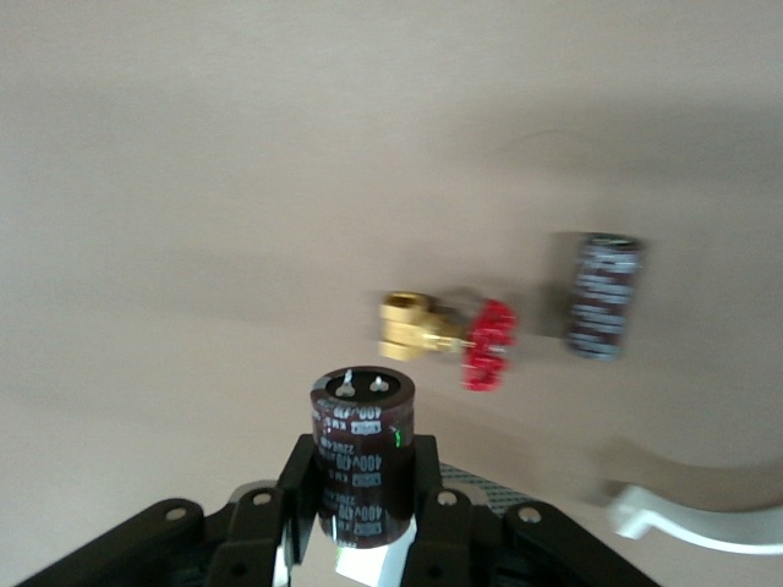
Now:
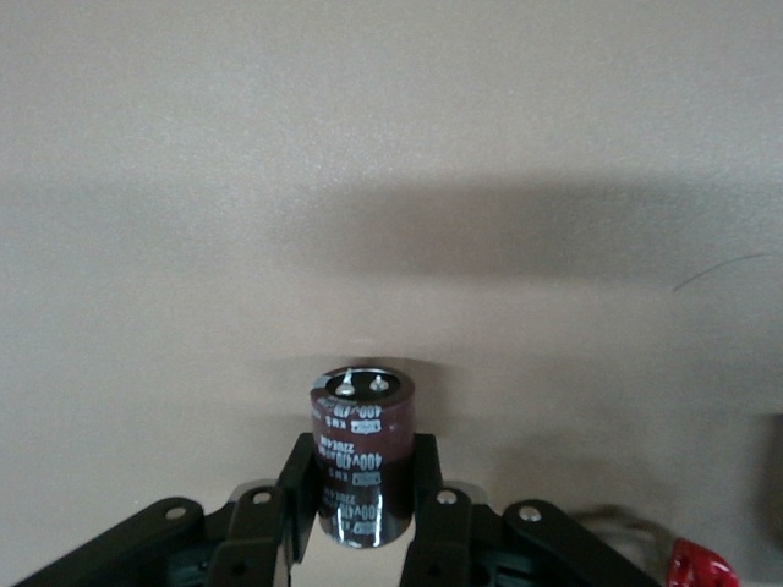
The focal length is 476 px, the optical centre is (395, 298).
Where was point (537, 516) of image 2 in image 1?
on the gripper
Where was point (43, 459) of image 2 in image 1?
[139, 249]
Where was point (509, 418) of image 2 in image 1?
[403, 230]
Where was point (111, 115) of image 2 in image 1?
[169, 32]
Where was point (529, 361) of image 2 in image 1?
[414, 194]
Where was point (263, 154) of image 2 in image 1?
[258, 60]
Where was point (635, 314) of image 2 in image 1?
[475, 167]
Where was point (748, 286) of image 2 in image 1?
[541, 151]
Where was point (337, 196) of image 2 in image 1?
[302, 87]
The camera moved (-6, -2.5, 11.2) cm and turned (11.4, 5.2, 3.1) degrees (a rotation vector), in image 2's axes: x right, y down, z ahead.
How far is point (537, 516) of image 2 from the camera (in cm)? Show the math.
Same point in image 1: it moves with the camera, so can't triangulate
Estimated depth ≈ 10.7 cm
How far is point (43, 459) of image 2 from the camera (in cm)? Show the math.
Same point in image 1: (139, 249)
Lens distortion: small
Without the rotation = (139, 249) rotated by (-11.4, -5.2, -3.1) degrees = (80, 360)
Disparity in y = 360 − 459 = -99 px
Pixels from centre = 360 − 298 = 62 px
Depth = (focal length × move down − pixels from centre × move ahead) ÷ disparity = (476 × (-2.5) − 62 × 11.2) ÷ (-99) = (-1190 − 694.4) ÷ (-99) = -1884.4 ÷ (-99) = 19.0 cm
